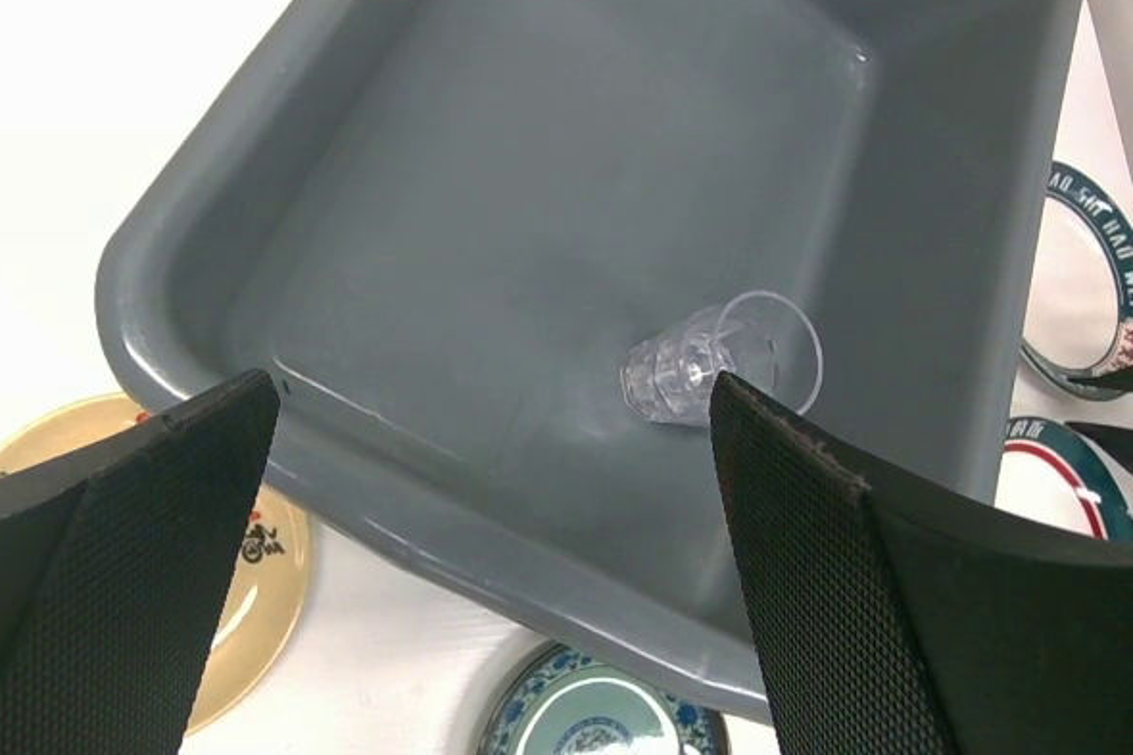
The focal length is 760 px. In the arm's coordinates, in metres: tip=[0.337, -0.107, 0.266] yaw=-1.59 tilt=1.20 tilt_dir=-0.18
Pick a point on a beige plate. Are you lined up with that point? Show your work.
Beige plate: at (269, 586)
Spot straight below the gripper: (313, 466)
Gap right in the picture ≈ -0.016 m
Gap up in the picture ≈ -0.056 m
Picture right, in the arm's axes = (cos(yaw), sin(yaw)) = (cos(-1.59), sin(-1.59)) = (-0.019, -1.000)
Picture up, in the arm's axes = (-sin(yaw), cos(yaw)) = (1.000, -0.019)
Move = gap right × picture right + gap up × picture up = -0.016 × (-0.019, -1.000) + (-0.056) × (1.000, -0.019) = (-0.056, 0.017) m
Goal = tip + move = (0.337, -0.107) + (-0.056, 0.017) = (0.281, -0.090) m
Distance to move = √((-0.056)² + 0.017²) = 0.059 m
Lined up (within 0.02 m)? 0.059 ≥ 0.02, so no
